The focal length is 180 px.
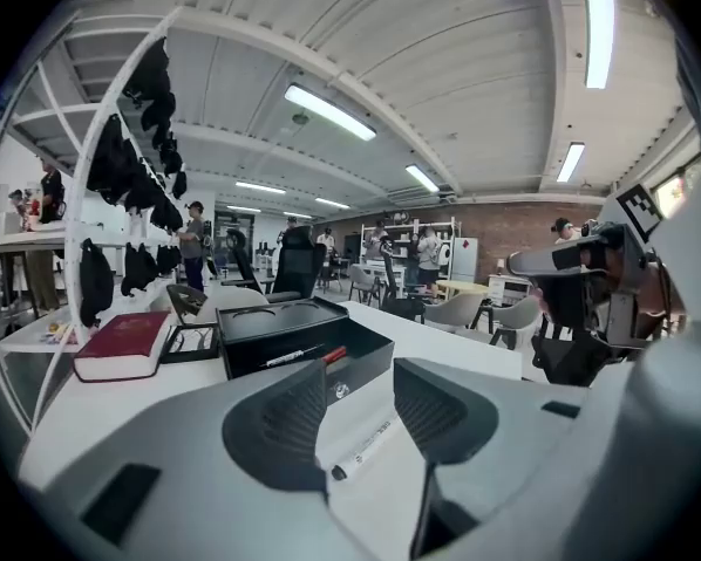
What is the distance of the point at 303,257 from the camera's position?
3.884 ft

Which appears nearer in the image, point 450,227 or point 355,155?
point 355,155

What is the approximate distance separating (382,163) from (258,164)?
243.0cm

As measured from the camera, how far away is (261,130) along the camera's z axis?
2023 mm

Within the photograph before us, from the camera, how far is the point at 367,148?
2.54 meters

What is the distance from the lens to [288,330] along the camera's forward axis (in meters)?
0.28

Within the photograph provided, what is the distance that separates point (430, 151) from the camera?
230.6 cm

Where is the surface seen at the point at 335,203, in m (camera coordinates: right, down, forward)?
(-0.412, -2.123, 4.586)

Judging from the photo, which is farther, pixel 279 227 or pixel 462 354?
pixel 279 227

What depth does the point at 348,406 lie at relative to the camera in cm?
20.5

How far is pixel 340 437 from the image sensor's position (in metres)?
0.16

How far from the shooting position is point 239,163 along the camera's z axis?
276.9 centimetres

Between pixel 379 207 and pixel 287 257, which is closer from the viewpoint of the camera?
pixel 287 257

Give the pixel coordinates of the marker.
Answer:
[368,443]

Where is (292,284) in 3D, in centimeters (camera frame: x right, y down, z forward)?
(-40.2, 2.5, 119.6)

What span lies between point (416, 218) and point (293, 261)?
432.5cm

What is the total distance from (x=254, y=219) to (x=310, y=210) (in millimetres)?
1501

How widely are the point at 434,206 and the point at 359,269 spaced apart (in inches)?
127.20
